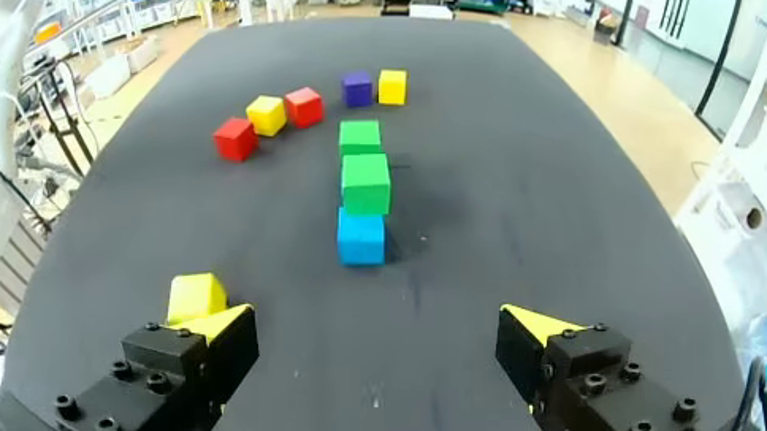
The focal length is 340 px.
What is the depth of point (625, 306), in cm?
20.5
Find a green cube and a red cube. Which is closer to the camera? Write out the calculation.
Green cube: pixel (363, 171), depth ≈ 21.4 cm
Red cube: pixel (236, 140), depth ≈ 29.3 cm
Depths: 21.4 < 29.3
Answer: green cube
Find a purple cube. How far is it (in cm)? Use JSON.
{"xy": [358, 92], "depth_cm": 37.1}
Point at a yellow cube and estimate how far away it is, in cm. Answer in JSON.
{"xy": [268, 113], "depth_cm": 32.1}
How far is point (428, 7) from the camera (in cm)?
225.4
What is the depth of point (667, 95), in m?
2.38
